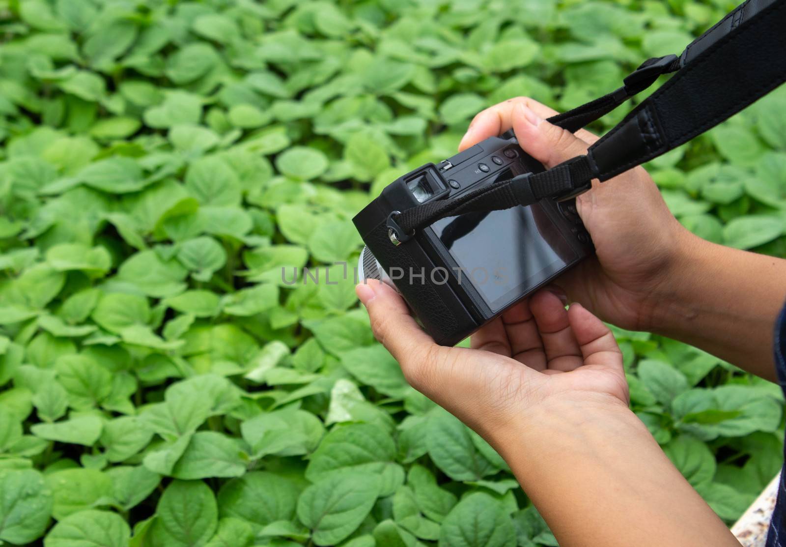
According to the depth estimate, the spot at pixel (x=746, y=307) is 48.5 centimetres from the camera.
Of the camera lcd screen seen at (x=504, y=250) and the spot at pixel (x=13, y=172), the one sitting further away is the spot at pixel (x=13, y=172).
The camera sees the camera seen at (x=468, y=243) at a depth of 45.3 centimetres.
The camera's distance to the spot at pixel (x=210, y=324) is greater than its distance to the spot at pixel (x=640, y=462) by 22.1 centimetres.
